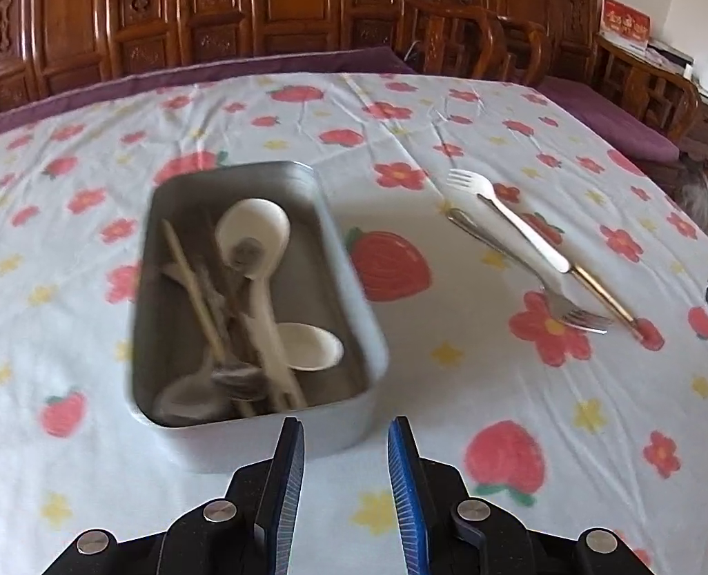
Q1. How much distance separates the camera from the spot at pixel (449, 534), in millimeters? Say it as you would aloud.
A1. sixty-eight millimetres

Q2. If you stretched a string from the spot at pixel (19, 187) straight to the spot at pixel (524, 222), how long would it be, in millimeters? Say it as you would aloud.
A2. five hundred fifty-six millimetres

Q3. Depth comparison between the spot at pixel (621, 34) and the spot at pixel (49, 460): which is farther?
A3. the spot at pixel (621, 34)

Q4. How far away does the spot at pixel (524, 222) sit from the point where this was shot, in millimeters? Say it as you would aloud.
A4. three hundred fifty-eight millimetres

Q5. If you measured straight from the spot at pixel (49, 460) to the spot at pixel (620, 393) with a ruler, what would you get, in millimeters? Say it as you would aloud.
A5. three hundred sixty-nine millimetres

